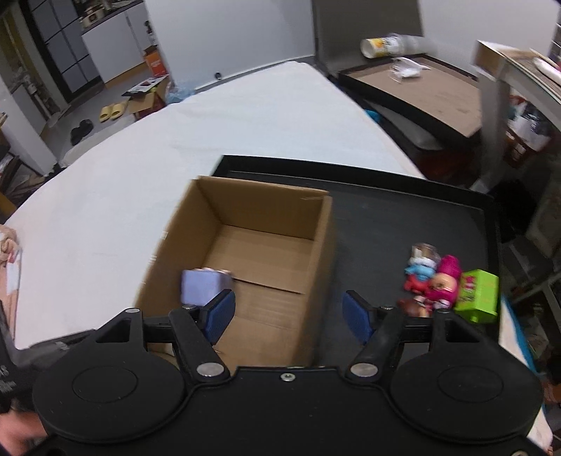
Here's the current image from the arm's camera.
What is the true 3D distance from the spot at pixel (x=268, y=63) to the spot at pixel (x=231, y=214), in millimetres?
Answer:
1447
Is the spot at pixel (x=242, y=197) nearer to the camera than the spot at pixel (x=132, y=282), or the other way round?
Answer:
spot at pixel (x=242, y=197)
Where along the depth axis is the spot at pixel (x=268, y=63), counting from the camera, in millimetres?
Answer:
1349
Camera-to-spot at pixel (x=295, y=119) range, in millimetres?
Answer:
449
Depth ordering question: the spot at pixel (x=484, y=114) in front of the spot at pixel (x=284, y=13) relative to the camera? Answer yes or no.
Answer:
yes
